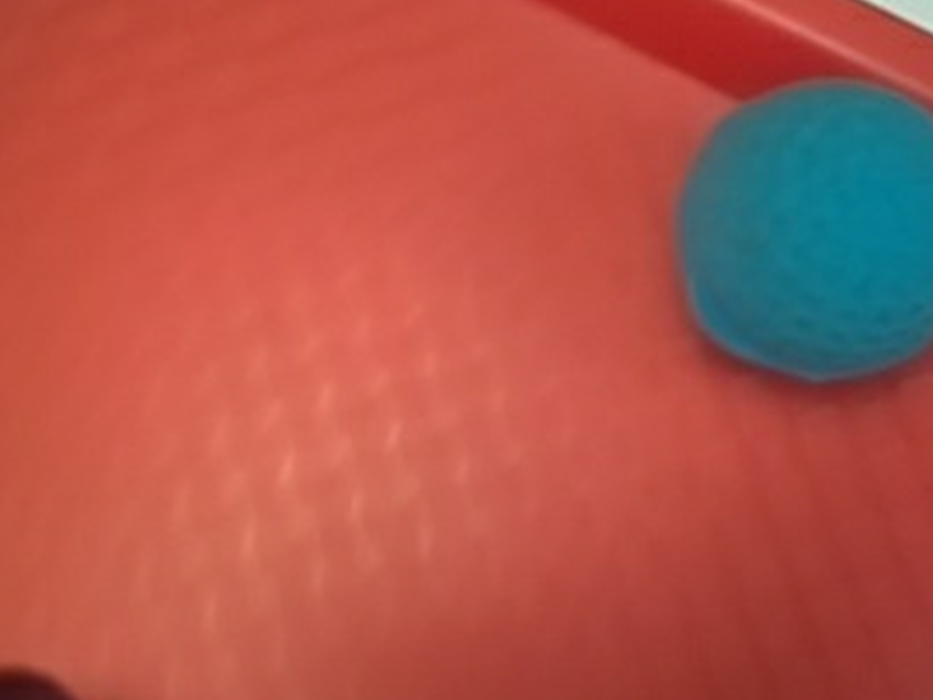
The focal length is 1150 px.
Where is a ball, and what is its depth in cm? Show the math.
Position in the image: (826, 214)
Edge pixels: (794, 373), (866, 86)
Span in the image = √((866 - 794)² + (373 - 86)²) = 296 px
Actual span ≈ 3.8 cm
Depth = focal length × actual span / span in the image = 1150 × 3.8 / 296 = 14.8 cm
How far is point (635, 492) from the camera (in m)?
0.166
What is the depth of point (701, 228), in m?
0.147
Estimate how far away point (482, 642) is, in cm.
16.2
